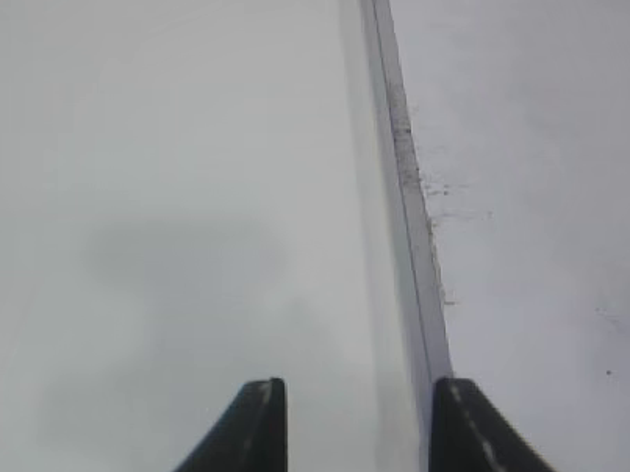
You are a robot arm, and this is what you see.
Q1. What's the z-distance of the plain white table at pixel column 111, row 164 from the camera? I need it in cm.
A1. About 42.8 cm.

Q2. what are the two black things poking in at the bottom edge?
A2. gripper fingers

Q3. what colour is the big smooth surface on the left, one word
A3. White

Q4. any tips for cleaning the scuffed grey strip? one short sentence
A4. Wipe gently along its length with a soft damp cloth.

